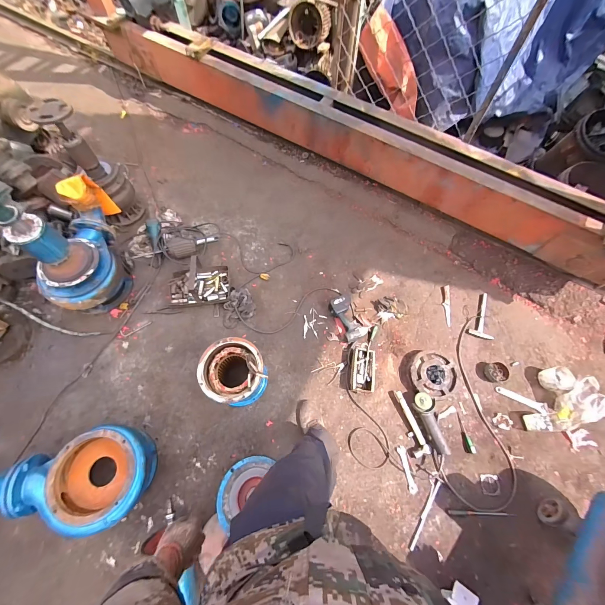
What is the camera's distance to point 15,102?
1486 millimetres

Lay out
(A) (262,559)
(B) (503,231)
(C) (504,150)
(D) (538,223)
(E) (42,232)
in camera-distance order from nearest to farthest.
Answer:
(A) (262,559) → (E) (42,232) → (D) (538,223) → (B) (503,231) → (C) (504,150)

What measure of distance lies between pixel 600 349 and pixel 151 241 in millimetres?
2471

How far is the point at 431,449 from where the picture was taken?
4.230ft

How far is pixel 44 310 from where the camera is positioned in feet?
4.707

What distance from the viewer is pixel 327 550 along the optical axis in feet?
1.044

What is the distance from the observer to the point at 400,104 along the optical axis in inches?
70.80

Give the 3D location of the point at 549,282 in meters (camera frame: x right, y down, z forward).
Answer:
(1.337, -0.109, 1.534)

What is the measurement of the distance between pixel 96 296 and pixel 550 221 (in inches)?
83.01

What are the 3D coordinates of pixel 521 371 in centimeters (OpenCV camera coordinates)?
(108.9, 34.3, 141.3)

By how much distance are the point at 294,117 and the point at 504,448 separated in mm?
2018

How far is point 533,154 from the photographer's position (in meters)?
1.913

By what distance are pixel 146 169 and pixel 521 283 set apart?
7.795ft

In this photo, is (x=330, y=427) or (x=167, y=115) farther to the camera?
(x=167, y=115)

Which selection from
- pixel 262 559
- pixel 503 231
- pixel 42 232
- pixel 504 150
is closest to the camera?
pixel 262 559

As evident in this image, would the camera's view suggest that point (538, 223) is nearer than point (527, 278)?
Yes

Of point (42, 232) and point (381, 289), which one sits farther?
point (381, 289)

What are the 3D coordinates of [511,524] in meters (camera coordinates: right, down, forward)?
(0.864, 0.920, 1.175)

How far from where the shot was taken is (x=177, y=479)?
4.047 feet

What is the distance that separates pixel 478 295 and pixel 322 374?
1.000m

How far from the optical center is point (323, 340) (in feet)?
4.924

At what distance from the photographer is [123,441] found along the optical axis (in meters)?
1.089

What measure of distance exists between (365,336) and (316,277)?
42.4cm
